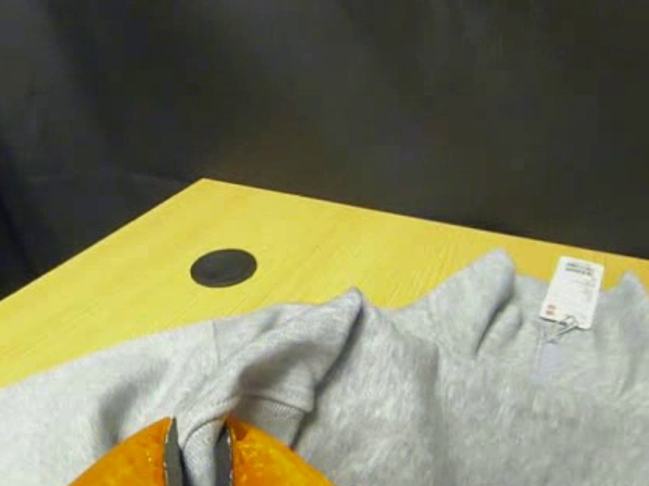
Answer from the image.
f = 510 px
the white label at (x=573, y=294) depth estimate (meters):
0.332
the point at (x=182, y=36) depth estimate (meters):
0.443
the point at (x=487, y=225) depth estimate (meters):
0.438
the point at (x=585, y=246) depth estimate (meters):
0.402
